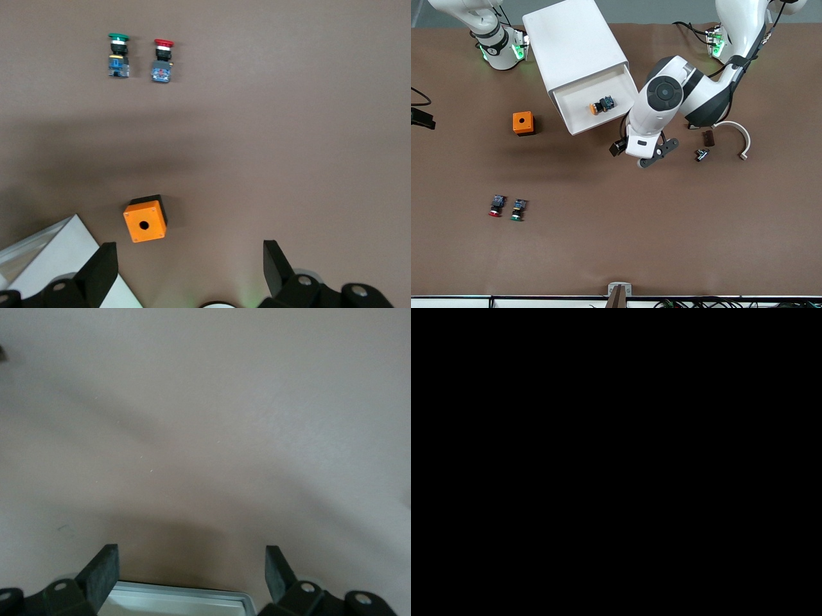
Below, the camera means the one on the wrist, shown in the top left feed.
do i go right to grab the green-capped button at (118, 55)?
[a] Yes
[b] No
b
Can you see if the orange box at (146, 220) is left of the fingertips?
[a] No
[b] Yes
b
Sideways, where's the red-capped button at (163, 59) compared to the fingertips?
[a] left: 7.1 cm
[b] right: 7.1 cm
a
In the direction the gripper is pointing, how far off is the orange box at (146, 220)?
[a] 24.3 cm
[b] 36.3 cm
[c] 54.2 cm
b
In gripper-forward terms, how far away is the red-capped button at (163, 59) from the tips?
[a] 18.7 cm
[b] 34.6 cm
b
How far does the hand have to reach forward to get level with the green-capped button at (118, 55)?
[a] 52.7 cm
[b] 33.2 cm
b
